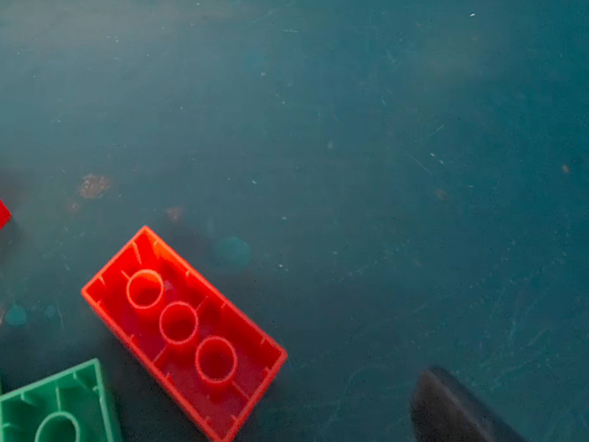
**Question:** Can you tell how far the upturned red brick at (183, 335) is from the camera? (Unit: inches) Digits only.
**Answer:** 5.8

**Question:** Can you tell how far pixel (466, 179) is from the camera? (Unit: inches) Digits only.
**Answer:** 8.6

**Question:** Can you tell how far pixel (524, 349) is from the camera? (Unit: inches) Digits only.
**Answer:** 7.3

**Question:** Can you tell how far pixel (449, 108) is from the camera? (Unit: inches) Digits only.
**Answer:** 9.3

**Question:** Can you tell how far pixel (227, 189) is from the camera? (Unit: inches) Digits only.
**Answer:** 7.6

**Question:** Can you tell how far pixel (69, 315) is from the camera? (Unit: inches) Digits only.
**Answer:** 6.2

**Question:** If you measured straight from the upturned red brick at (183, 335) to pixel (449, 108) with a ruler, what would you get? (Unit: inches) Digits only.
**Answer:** 6.6

